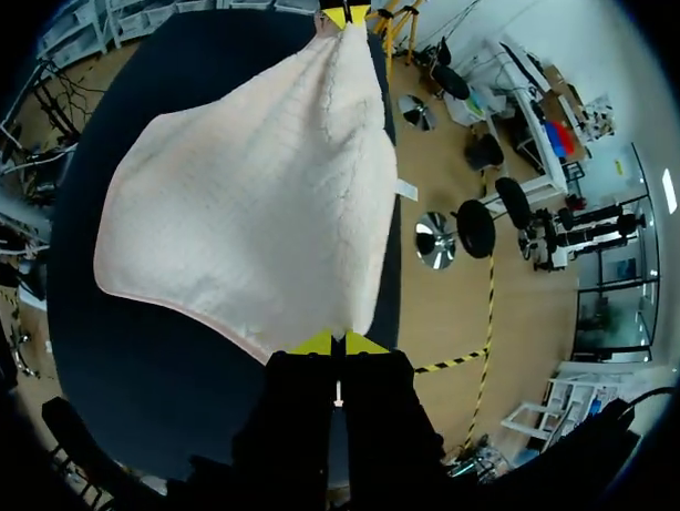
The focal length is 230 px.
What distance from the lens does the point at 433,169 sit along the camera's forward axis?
142.6 centimetres

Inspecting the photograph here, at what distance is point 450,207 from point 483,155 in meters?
0.556

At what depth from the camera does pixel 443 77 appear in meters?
1.000

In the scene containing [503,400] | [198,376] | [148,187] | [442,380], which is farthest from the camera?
[503,400]

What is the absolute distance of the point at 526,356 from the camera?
5.377 feet

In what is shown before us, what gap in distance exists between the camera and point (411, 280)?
4.158 ft

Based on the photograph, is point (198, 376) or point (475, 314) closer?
point (198, 376)

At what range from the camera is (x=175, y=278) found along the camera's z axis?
8.79 inches

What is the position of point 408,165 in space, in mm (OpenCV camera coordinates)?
(430, -565, 1355)

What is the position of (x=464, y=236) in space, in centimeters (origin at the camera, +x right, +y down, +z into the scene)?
(59.3, -8.7, 99.8)

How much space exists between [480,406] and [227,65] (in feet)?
7.823

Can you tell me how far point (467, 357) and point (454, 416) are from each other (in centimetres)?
48.3

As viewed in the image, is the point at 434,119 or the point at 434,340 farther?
the point at 434,119

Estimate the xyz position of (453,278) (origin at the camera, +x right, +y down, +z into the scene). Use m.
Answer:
(0.728, 0.153, 1.372)

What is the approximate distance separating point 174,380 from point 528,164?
3429 millimetres

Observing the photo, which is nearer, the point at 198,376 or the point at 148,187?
the point at 148,187

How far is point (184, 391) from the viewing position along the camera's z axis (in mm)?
252

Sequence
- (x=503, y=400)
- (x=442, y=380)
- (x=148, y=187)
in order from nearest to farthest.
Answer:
(x=148, y=187), (x=442, y=380), (x=503, y=400)

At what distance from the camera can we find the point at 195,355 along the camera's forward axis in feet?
0.882

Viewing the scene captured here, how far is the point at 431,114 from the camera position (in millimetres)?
1498

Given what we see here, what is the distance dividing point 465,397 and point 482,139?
1971 millimetres

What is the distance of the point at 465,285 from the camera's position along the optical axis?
4.604 feet

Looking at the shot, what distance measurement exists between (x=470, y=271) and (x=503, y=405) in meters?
1.489
